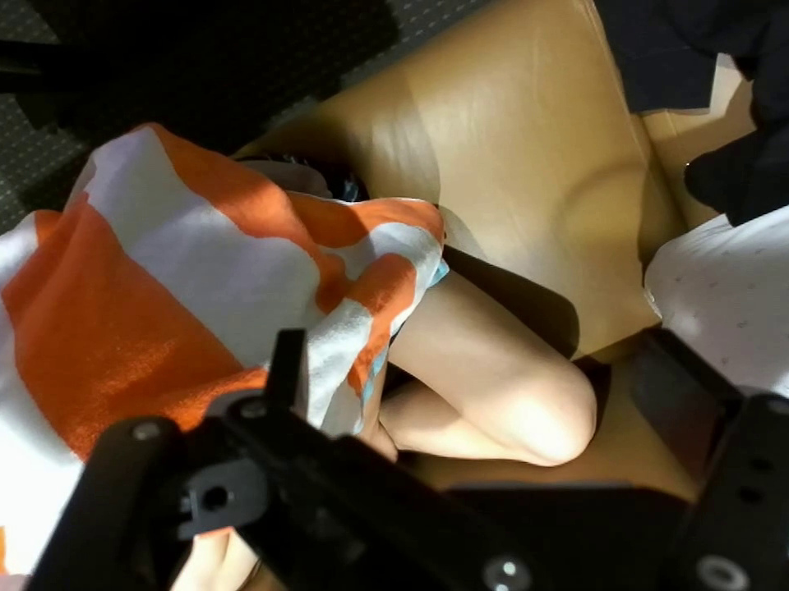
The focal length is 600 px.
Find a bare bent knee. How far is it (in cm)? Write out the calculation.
Location: (547, 418)
Edge pixels: (547, 368), (547, 465)
Size in pixels = 465 - 368 = 97 px
Actual size ≈ 11.1 cm
Distance from the camera = focal length * actual size / size in pixels = 600 * 11.1 / 97 = 68.7 cm
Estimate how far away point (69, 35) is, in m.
1.224
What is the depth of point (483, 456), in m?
0.772
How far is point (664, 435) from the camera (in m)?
0.146
